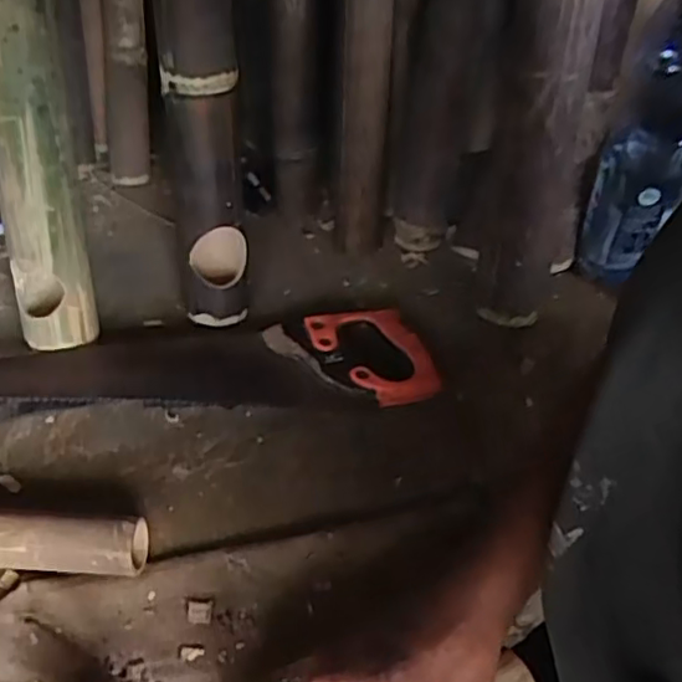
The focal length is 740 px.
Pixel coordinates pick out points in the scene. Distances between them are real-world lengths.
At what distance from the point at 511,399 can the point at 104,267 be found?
45.2cm

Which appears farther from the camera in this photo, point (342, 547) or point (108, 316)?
point (108, 316)

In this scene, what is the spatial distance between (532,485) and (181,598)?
0.311 m

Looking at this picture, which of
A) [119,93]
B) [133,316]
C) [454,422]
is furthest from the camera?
[119,93]

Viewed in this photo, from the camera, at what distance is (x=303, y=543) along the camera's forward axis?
1.978 feet

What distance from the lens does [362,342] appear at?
2.367 ft

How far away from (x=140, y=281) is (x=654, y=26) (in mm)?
538

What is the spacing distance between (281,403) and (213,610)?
0.646ft

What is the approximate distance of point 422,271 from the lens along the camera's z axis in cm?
83.5

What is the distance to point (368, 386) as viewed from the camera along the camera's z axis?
0.682 metres

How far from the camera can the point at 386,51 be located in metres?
0.718

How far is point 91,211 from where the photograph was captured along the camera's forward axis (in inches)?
33.99

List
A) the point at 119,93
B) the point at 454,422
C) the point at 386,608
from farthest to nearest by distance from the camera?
1. the point at 119,93
2. the point at 454,422
3. the point at 386,608

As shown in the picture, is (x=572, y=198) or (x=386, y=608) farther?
(x=572, y=198)

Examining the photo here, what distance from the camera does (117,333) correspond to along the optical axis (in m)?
0.736

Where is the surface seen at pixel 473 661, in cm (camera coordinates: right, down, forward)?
(6.3, 15.4, 35.1)

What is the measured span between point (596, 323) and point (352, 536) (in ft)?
1.149

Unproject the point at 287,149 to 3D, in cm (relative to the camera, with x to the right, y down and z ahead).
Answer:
(-6.0, -20.5, 80.9)

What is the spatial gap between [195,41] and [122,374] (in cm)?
29.4

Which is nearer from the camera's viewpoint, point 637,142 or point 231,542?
point 231,542

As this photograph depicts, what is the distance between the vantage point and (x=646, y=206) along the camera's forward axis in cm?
73.3

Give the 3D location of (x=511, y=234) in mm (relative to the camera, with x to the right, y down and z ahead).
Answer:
(154, -96, 707)

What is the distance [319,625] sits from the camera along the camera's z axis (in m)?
0.568
